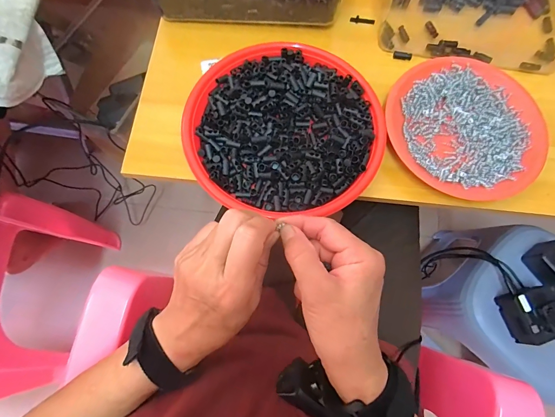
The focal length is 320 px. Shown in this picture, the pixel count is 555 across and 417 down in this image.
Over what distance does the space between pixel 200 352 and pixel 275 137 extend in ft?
0.814

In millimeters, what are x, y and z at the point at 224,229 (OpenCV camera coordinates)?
(-37, 15, 223)

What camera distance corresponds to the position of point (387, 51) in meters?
0.453

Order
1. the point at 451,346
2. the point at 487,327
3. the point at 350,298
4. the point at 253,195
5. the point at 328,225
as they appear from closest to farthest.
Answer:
the point at 350,298, the point at 328,225, the point at 253,195, the point at 487,327, the point at 451,346

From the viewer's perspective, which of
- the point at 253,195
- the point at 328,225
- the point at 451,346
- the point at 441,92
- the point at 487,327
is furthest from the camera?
the point at 451,346

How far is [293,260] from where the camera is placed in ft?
0.746

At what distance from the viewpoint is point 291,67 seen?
404 mm

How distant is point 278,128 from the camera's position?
15.36 inches

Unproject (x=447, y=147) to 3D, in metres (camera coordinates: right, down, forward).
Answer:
(0.217, -0.078, 0.404)

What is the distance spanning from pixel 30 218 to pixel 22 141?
0.496 m

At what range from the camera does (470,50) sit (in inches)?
17.60

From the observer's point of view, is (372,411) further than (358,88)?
No

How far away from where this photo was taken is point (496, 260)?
0.569m

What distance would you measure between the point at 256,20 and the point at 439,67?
0.854 feet

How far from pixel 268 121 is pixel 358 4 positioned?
0.819ft

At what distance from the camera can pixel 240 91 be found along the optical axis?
0.391 meters

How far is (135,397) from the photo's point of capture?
252 millimetres

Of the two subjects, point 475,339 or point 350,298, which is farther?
point 475,339

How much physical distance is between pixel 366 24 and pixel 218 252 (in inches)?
16.61

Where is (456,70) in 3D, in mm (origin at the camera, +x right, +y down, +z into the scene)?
(235, -181, 415)

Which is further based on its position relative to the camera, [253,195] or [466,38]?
[466,38]

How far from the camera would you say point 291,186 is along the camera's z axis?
1.200 feet

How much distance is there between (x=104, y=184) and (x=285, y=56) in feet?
2.157
